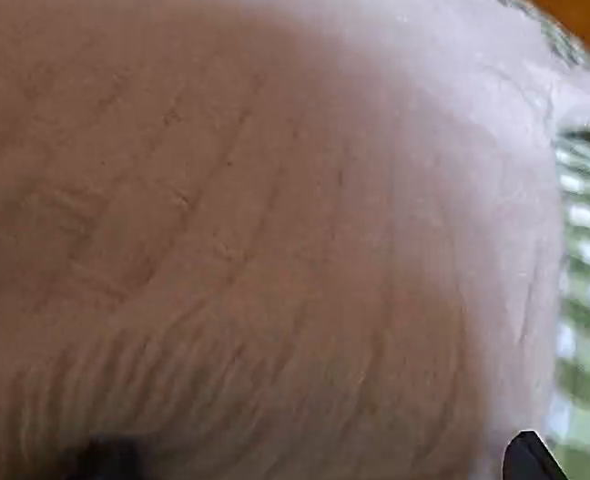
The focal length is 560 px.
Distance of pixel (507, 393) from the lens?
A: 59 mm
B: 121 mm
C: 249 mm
B: 121 mm

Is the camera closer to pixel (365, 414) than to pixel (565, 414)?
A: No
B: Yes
B: Yes

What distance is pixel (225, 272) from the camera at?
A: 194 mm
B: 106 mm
B: 106 mm

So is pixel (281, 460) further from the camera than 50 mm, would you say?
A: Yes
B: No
A: Yes

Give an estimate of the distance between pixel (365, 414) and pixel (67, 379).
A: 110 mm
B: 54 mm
B: 54 mm

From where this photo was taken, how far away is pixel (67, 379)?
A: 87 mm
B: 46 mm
A: 87 mm

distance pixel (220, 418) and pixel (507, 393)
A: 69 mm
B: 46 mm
A: 69 mm

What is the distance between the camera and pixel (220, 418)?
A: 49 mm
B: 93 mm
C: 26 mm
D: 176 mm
B: 93 mm

